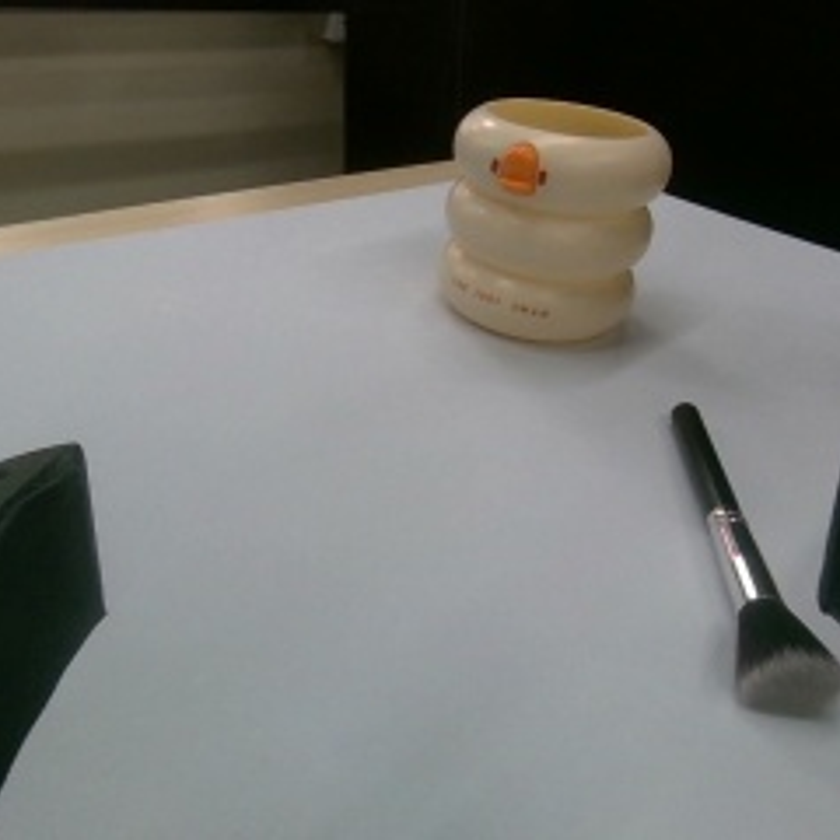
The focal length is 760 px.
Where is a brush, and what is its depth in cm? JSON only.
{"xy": [743, 568], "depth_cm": 23.8}
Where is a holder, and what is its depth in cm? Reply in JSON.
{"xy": [551, 218], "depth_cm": 34.1}
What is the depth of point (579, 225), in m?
0.34
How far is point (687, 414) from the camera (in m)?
0.31
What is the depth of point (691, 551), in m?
0.26
